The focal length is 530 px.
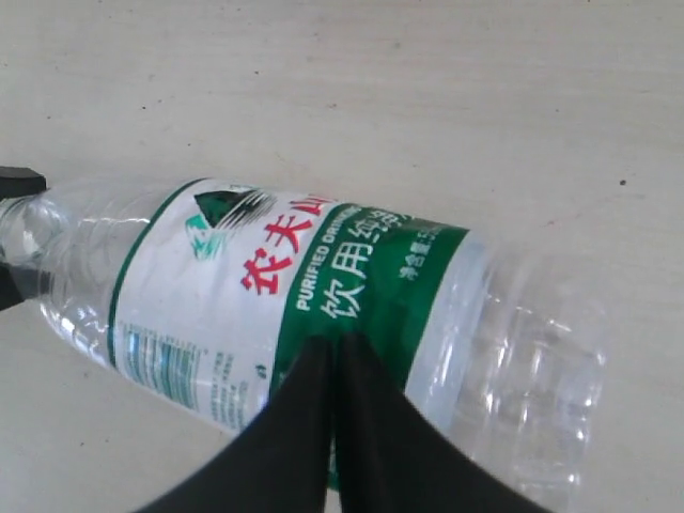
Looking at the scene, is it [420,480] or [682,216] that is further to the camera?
[682,216]

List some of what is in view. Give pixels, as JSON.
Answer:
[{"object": "label", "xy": [245, 283]}]

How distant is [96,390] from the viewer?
22.0 centimetres

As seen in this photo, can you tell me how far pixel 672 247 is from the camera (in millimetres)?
154

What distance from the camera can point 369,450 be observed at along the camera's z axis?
0.073 metres

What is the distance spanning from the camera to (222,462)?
0.069 m

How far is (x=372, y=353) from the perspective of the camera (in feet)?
0.346

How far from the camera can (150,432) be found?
20.7 cm

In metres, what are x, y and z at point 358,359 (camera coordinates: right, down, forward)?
(0.004, 0.024, 0.102)

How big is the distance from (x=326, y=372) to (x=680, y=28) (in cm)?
15.3

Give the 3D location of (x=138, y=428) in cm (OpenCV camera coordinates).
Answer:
(-7.9, 7.6, 20.9)

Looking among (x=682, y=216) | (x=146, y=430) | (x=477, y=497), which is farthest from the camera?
(x=146, y=430)

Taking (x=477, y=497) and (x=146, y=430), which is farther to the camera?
(x=146, y=430)

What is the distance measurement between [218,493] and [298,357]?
0.143ft

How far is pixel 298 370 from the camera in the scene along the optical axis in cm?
9.7

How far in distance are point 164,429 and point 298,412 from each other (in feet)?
0.472

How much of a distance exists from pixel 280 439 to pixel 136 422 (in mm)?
160

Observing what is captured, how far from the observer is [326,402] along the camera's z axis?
0.090 m
